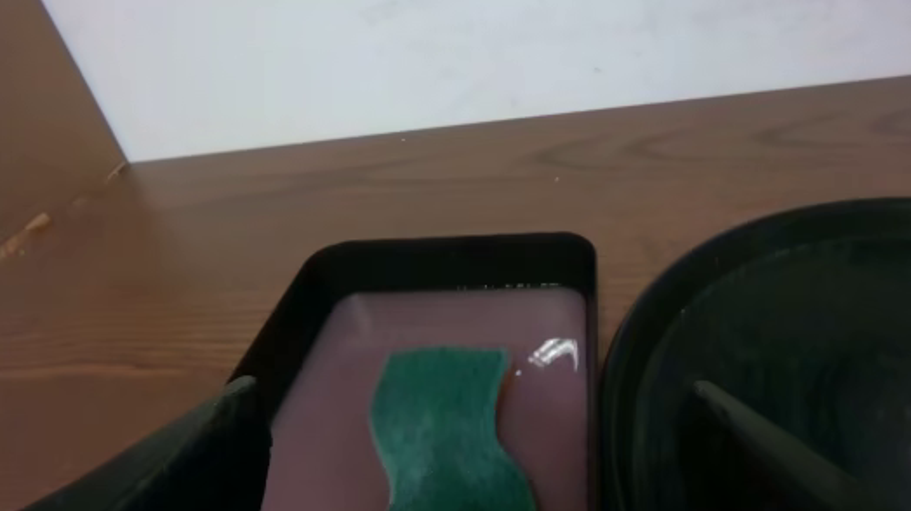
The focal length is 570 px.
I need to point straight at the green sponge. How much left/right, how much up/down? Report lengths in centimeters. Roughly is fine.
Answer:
1 centimetre to the left; 13 centimetres down.
